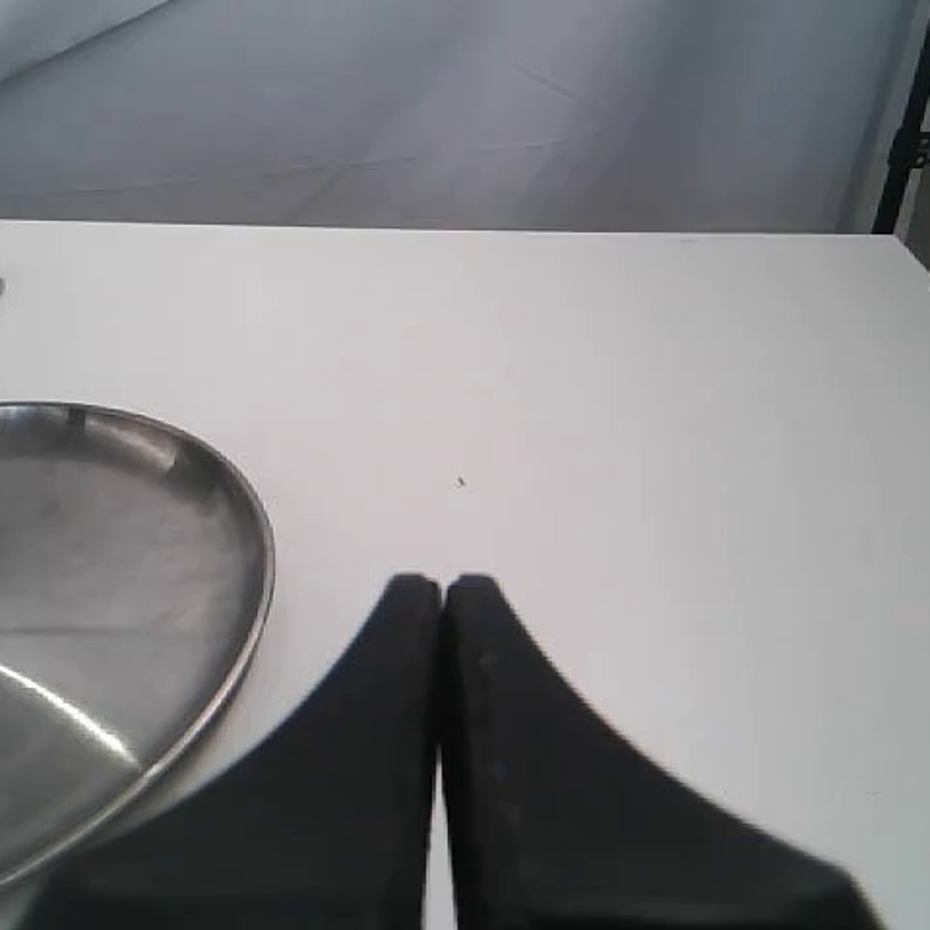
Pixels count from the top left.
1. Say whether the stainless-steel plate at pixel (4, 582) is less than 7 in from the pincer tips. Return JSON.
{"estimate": false}
